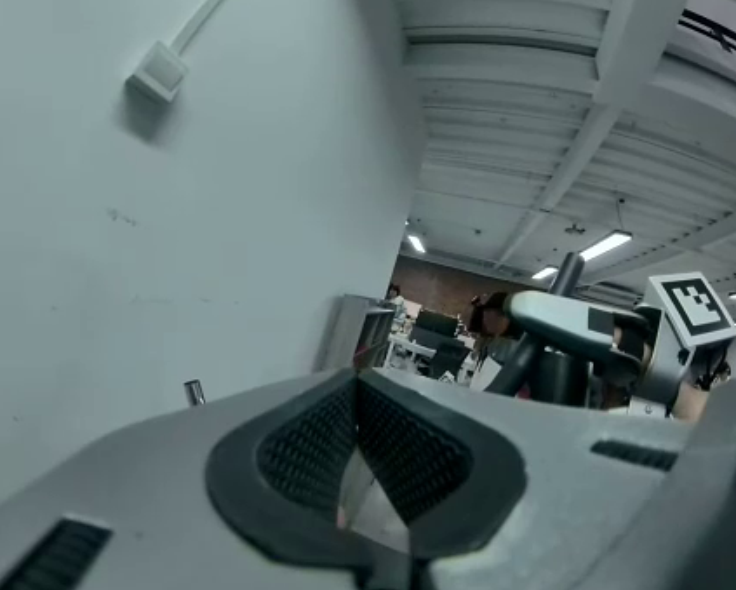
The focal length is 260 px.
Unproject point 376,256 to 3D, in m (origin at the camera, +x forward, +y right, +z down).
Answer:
(1.717, 0.058, -0.251)

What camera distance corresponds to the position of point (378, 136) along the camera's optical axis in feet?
3.957

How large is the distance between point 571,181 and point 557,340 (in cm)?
251.7

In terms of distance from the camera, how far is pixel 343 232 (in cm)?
119.3

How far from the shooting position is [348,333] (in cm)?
125.9

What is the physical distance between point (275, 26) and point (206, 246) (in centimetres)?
61.6

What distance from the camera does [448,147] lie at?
2.236 meters

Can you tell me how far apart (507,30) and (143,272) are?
183.4 cm

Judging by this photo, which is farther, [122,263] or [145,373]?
[145,373]

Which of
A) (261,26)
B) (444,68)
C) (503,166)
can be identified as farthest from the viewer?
(503,166)

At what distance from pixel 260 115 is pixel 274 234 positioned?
35.4 cm

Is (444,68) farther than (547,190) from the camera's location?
No

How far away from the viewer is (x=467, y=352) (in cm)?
378.0

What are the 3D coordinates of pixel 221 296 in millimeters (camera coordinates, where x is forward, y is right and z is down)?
(664, -397, 15)

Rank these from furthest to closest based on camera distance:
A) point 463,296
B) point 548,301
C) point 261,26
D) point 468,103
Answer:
point 463,296 → point 468,103 → point 261,26 → point 548,301

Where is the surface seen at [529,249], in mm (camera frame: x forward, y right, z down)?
(4601, 3141, -784)

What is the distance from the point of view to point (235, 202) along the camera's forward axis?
60.1 centimetres

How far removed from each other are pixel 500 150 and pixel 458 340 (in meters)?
2.642

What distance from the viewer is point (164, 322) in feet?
1.707

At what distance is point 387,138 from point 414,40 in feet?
2.174

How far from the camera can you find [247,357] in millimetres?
834

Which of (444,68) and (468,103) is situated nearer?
(444,68)

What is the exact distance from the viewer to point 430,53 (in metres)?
1.103
